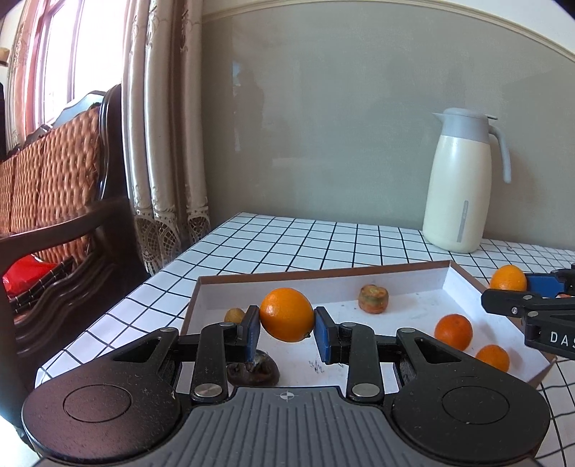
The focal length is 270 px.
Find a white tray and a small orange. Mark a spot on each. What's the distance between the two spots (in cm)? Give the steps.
White tray: at (426, 292), depth ≈ 33.7 cm
Small orange: at (286, 313), depth ≈ 13.9 cm
Offset in the image plane ≈ 19.5 cm
Depth offset = 33.7 − 13.9 = 19.8 cm
Total distance = √(offset in the image plane² + depth offset²) = √(19.5² + 19.8²) = 27.8 cm
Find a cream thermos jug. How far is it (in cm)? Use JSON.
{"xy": [460, 180], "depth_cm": 40.2}
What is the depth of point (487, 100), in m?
0.415
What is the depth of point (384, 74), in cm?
47.2
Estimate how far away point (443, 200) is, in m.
0.436
